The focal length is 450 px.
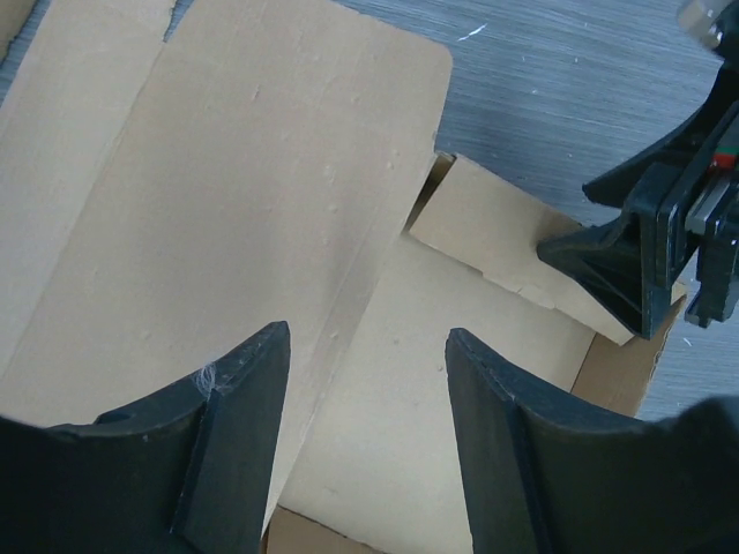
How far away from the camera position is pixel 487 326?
32.9cm

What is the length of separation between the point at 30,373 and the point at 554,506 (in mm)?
309

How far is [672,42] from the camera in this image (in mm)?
347

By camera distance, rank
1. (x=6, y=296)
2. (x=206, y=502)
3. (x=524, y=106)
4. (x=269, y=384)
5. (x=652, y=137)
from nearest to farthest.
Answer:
1. (x=206, y=502)
2. (x=269, y=384)
3. (x=6, y=296)
4. (x=524, y=106)
5. (x=652, y=137)

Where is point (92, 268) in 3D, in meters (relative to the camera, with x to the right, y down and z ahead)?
(-0.170, -0.007, 0.274)

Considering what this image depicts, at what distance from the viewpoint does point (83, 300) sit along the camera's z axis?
275mm

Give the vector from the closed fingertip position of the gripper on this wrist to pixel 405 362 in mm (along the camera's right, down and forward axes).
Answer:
(27, 42, 168)

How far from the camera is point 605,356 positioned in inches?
12.89

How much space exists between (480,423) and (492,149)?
0.262m

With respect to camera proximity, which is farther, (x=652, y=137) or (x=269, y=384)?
(x=652, y=137)

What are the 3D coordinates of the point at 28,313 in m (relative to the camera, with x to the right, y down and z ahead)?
(-0.206, 0.021, 0.269)

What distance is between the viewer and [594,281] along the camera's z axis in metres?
0.249

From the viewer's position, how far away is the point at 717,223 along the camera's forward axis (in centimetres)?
15.5

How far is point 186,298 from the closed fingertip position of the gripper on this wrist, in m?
0.163

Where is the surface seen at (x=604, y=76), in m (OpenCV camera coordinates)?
(0.177, -0.153, 0.338)

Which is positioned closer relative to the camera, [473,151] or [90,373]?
[90,373]

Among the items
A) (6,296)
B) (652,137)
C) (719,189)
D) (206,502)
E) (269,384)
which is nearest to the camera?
(206,502)

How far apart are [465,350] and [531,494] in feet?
0.168

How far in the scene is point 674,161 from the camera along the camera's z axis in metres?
0.219

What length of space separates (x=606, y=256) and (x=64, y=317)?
0.311 metres

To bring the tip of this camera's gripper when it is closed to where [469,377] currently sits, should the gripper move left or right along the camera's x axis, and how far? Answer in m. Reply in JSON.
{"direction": "right", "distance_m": 0.027}

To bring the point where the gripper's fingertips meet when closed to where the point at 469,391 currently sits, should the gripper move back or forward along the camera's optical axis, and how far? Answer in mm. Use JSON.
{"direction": "back", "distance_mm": 37}

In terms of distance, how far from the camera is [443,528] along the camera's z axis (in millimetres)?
329

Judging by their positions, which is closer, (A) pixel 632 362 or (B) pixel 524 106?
(A) pixel 632 362

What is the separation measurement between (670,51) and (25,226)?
46.9cm

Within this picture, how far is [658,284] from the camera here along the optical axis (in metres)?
0.191
